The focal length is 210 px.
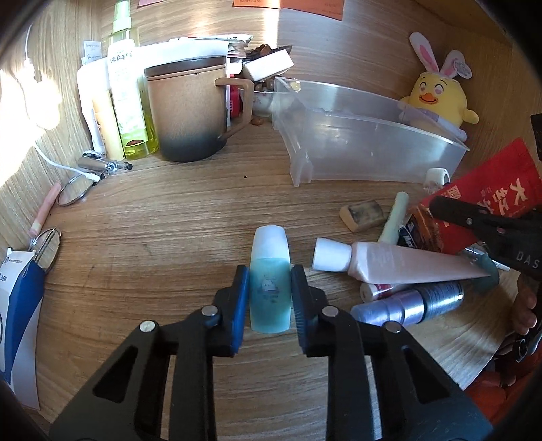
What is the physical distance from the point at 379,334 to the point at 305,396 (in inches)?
2.25

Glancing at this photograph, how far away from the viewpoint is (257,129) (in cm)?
28.5

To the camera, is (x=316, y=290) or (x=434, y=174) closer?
(x=316, y=290)

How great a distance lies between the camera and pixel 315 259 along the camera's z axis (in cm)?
12.4

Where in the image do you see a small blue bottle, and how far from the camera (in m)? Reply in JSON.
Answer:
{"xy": [270, 285], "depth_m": 0.110}

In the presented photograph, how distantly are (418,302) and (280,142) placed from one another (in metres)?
0.24

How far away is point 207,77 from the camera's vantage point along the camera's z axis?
15.5cm

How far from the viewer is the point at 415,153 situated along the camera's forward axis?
0.18 metres

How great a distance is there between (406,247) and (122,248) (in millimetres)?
216

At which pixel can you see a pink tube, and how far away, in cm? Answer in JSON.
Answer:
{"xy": [390, 263], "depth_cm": 11.6}

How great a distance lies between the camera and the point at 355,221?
156 millimetres

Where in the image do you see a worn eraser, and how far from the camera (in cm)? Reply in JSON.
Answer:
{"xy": [362, 212], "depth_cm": 16.3}

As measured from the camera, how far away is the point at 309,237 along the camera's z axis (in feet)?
0.51

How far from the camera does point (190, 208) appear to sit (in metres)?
0.17

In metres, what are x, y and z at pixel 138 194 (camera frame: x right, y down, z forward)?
(-0.135, -0.025, 0.179)

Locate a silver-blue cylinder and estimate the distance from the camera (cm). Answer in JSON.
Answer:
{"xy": [410, 304], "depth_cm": 9.5}

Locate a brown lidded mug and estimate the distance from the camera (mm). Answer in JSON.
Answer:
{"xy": [190, 109], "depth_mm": 169}

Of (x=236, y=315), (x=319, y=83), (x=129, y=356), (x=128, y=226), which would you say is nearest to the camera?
(x=129, y=356)

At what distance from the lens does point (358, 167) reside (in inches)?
7.64

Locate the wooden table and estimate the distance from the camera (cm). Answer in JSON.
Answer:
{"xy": [169, 221], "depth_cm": 15.8}

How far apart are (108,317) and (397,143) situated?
28.7 cm

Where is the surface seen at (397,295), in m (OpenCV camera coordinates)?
(0.076, 0.046, 0.103)

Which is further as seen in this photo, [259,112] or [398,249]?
[259,112]
